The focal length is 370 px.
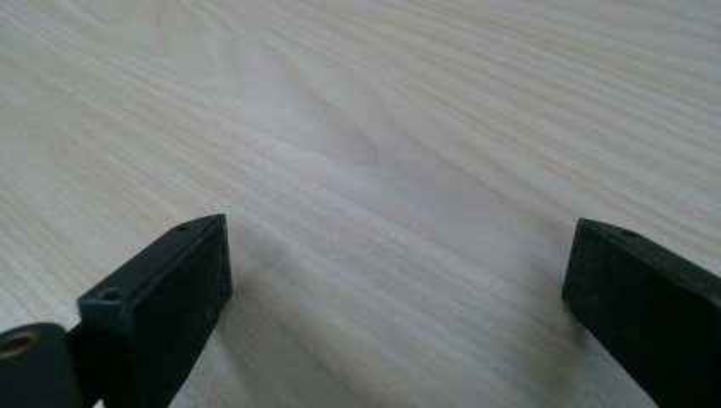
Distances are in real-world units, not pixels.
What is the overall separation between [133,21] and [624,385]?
207 mm

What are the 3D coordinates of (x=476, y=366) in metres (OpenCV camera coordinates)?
(0.029, 0.040, 0.091)

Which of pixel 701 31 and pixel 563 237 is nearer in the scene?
pixel 563 237

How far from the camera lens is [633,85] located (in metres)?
0.135

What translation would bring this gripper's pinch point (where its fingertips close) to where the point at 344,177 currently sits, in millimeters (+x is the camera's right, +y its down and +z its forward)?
(-14, -15, 5)

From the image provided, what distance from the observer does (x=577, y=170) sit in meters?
0.118

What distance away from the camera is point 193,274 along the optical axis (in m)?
0.068

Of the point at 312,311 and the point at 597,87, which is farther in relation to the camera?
the point at 597,87

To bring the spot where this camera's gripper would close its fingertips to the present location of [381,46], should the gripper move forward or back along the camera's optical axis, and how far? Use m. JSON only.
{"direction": "forward", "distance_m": 0.032}

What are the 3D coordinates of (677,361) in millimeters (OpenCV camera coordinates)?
(51, 25, 59)

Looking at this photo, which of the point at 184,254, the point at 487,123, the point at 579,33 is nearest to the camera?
the point at 184,254

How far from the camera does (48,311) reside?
0.098 meters

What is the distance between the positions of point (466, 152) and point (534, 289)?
47mm

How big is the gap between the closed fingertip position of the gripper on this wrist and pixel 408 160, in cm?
2.3

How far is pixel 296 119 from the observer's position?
0.418 feet

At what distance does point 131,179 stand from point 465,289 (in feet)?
0.350

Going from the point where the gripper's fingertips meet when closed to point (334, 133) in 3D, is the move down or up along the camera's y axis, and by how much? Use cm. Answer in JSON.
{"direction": "up", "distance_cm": 3.0}

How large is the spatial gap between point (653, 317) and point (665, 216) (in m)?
0.066

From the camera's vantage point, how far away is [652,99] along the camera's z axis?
13.2 centimetres

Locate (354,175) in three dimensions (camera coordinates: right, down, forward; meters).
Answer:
(-0.002, -0.009, 0.117)

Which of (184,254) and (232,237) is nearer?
(184,254)

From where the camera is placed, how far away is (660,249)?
0.068 metres

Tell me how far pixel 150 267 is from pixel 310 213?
5.5 centimetres

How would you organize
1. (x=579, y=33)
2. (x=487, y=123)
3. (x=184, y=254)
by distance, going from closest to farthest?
(x=184, y=254) < (x=487, y=123) < (x=579, y=33)

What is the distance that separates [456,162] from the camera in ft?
0.392

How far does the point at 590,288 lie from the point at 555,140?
0.206 ft

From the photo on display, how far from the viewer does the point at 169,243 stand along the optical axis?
0.225ft
